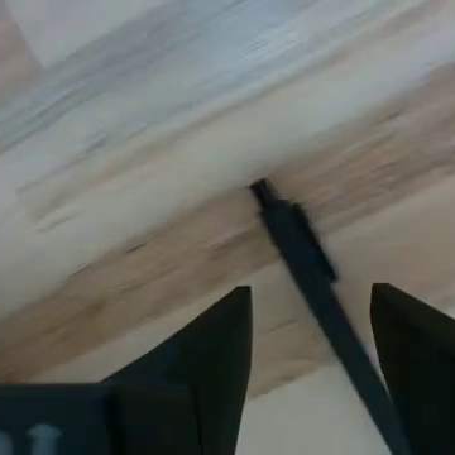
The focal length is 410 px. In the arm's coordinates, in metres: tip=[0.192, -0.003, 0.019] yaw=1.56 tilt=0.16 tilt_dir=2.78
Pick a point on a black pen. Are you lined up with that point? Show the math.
Black pen: at (298, 253)
Where the gripper would land: (297, 270)
Offset right in the image: about 0.001 m
Offset up in the image: about 0.006 m
Image right, in the arm's axes = (cos(yaw), sin(yaw)) = (cos(1.56), sin(1.56)) = (0.011, 1.000)
Image up, in the arm's axes = (-sin(yaw), cos(yaw)) = (-1.000, 0.011)
Move = offset right * image right + offset up * image up = 0.001 * (0.011, 1.000) + 0.006 * (-1.000, 0.011) = (-0.006, 0.001) m
New position = tip + move = (0.192, -0.003) + (-0.006, 0.001) = (0.186, -0.002) m
Length of the move = sqrt((-0.006)^2 + 0.001^2) = 0.006 m
Lined up (within 0.02 m)? 0.006 < 0.02, so yes
